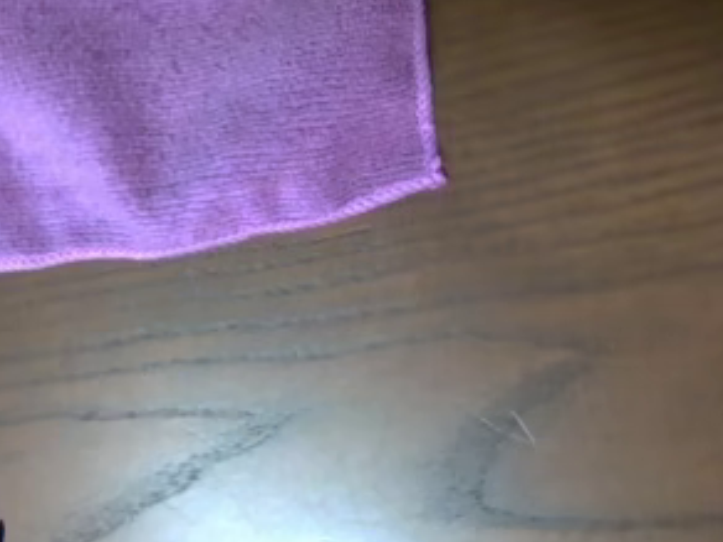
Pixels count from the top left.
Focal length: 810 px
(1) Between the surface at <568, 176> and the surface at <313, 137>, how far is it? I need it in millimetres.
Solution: 70 millimetres
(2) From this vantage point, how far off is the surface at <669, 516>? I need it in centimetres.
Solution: 22.3 centimetres
